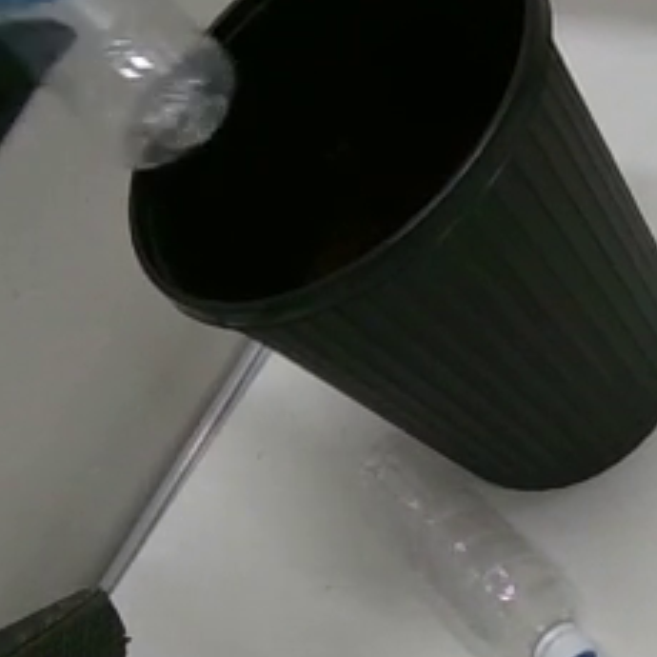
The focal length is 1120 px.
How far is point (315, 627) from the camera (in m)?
0.759
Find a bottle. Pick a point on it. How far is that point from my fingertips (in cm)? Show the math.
Where the fingertips would meet: at (450, 613), depth ≈ 14.9 cm
Bottle: at (501, 592), depth ≈ 68.4 cm
Forward = object depth − fingertip depth = 68.4 − 14.9 = 53.5 cm
Right of the fingertips ≈ 0.8 cm
Down from the fingertips ≈ 4.7 cm
Straight-line distance = √(forward² + right² + down²) = √(53.5² + 0.8² + 4.7²) = 53.7 cm
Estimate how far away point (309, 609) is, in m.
0.767
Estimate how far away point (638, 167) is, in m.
0.784
